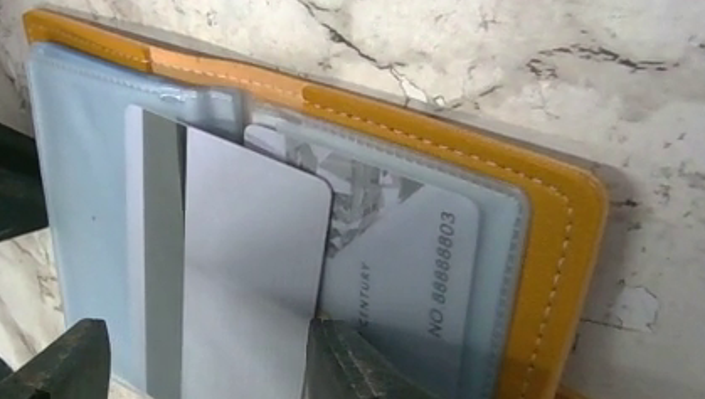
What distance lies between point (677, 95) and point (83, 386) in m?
0.096

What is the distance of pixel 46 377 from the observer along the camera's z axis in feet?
0.324

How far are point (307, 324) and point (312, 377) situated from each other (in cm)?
1.2

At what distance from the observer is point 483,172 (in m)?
0.118

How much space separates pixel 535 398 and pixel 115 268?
0.363 ft

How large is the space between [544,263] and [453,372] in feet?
0.094

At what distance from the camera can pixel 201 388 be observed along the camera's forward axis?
0.181 metres

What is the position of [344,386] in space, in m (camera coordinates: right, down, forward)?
(-0.001, 0.028, 0.107)

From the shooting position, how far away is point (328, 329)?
0.134 metres

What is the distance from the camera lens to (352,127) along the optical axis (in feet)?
0.432

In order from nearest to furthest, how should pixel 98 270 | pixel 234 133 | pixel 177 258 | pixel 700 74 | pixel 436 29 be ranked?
pixel 700 74 → pixel 436 29 → pixel 234 133 → pixel 177 258 → pixel 98 270

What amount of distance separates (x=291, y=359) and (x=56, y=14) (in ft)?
0.363

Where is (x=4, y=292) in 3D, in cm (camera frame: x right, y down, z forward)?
(-14.2, 3.8, 28.0)

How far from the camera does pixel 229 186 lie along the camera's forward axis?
15.1cm

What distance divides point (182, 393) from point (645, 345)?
0.380 feet

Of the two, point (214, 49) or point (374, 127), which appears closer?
point (374, 127)

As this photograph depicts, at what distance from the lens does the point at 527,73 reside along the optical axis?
0.114 m

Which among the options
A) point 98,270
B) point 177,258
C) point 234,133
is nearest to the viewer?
point 234,133

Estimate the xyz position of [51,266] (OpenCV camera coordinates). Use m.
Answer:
(-0.106, 0.023, 0.243)

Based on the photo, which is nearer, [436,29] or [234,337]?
[436,29]

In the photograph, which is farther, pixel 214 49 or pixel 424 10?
pixel 214 49

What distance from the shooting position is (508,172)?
0.116 meters

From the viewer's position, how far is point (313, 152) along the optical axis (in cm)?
13.7
